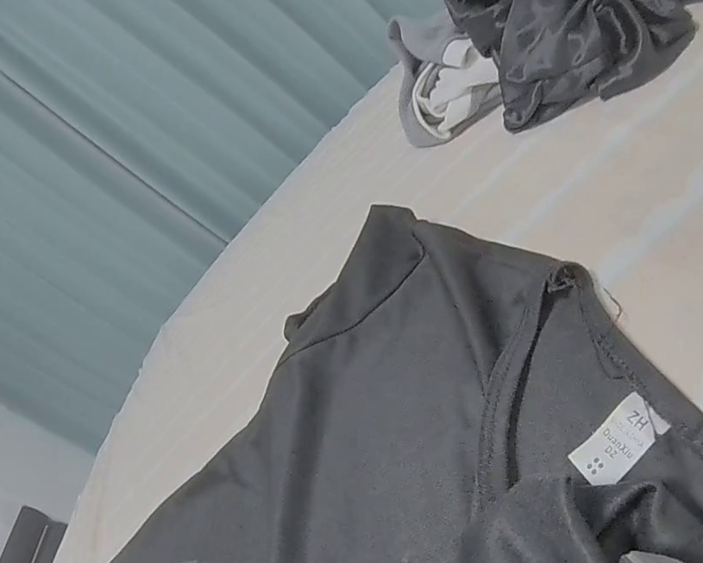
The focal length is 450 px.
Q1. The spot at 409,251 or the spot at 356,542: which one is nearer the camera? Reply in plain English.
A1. The spot at 356,542 is closer to the camera.

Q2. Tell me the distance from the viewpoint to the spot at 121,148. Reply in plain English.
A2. Roughly 160.3 cm.

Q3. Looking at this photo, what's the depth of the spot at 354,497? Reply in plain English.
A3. Maybe 20.5 cm.

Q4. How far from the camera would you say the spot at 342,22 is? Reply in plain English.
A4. 146.6 cm from the camera.

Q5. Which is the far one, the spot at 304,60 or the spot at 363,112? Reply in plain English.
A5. The spot at 304,60 is the more distant one.

